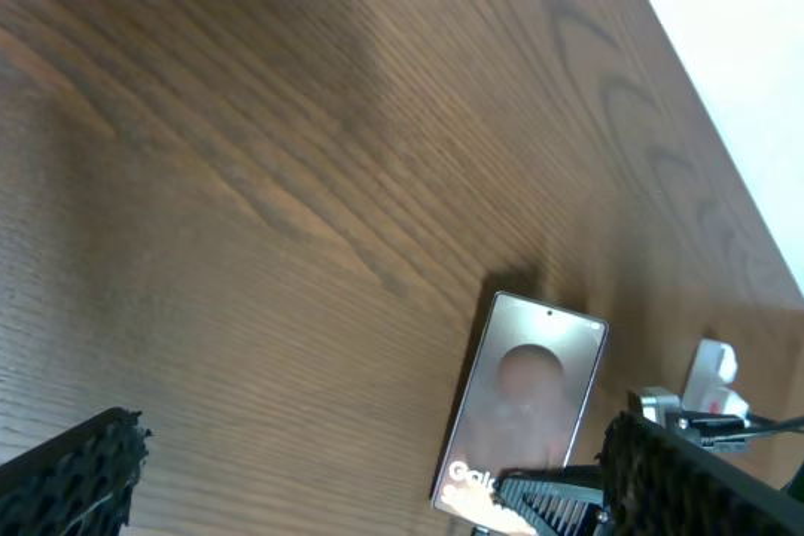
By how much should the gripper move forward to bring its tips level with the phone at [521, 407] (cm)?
About 19.1 cm
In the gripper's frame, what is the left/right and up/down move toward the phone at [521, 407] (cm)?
10.1 cm right, 16.4 cm down
